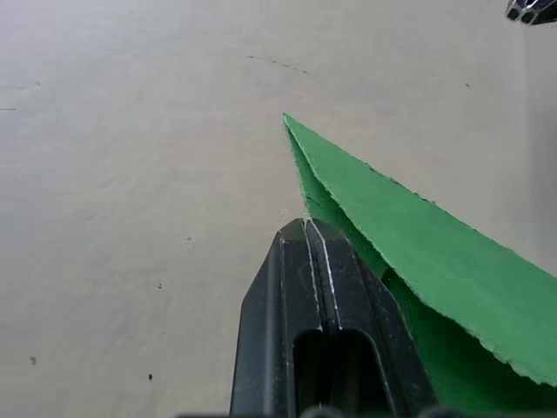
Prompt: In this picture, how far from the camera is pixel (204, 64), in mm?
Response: 141 mm

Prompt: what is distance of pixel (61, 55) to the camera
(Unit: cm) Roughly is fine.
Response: 12 cm

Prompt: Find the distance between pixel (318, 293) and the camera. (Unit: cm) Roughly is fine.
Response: 6 cm

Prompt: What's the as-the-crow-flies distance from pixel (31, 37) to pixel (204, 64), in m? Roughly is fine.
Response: 0.06 m

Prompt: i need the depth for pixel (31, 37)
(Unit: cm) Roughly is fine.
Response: 12 cm

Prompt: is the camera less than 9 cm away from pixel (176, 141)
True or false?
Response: False

